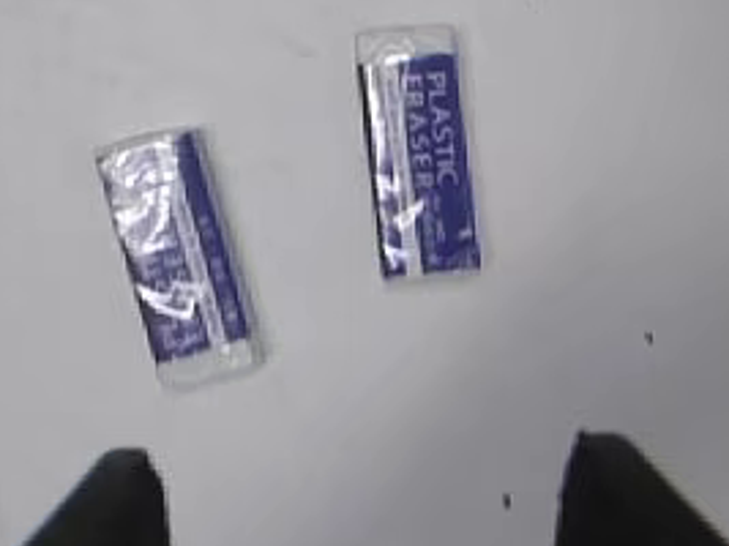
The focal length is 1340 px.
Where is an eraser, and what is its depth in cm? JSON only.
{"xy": [187, 277], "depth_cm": 26.2}
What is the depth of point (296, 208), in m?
0.269
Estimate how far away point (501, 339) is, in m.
0.271
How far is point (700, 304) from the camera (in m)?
0.270
